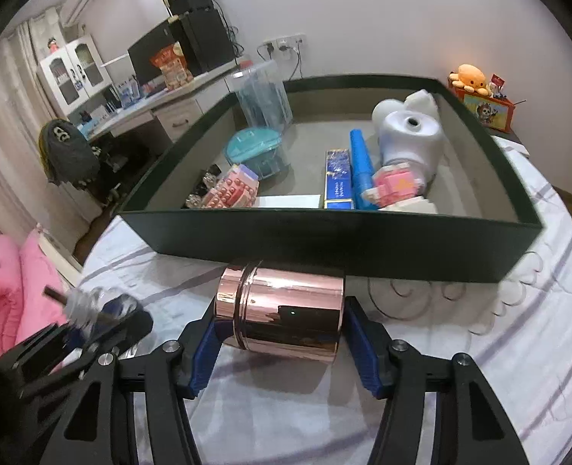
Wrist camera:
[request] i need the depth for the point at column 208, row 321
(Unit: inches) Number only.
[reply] 3.5
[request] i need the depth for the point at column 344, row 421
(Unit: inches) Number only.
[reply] 3.3
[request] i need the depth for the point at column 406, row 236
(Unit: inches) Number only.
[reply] 3.7
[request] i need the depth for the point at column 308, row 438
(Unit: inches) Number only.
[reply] 3.2
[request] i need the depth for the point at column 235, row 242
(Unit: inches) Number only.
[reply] 5.3
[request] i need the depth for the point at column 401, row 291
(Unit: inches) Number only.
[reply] 4.7
